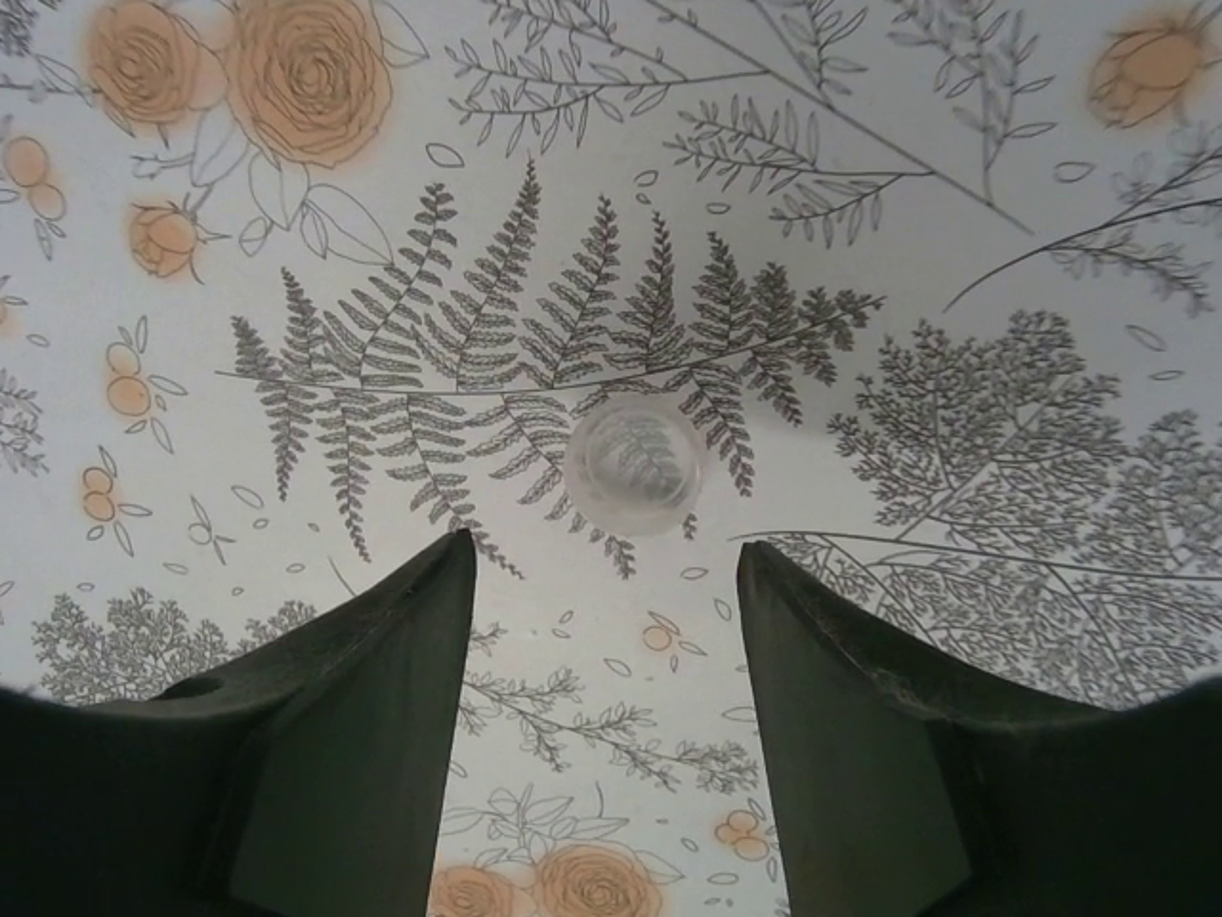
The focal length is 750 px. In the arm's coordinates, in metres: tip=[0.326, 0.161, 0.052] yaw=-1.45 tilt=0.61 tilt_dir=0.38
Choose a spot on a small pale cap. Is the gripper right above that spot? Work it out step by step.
Small pale cap: pixel (632, 469)
Spot straight below the gripper: (636, 489)
Offset right in the picture ≈ -0.001 m
Offset up in the picture ≈ 0.005 m
Picture right, in the arm's axes = (cos(yaw), sin(yaw)) = (cos(-1.45), sin(-1.45)) = (0.121, -0.993)
Picture up, in the arm's axes = (-sin(yaw), cos(yaw)) = (0.993, 0.121)
Move = offset right × picture right + offset up × picture up = -0.001 × (0.121, -0.993) + 0.005 × (0.993, 0.121) = (0.005, 0.002) m
Goal = tip + move = (0.326, 0.161) + (0.005, 0.002) = (0.331, 0.163) m
Distance to move = √(0.005² + 0.002²) = 0.005 m
Lined up (within 0.02 m)? 0.005 < 0.02, so yes
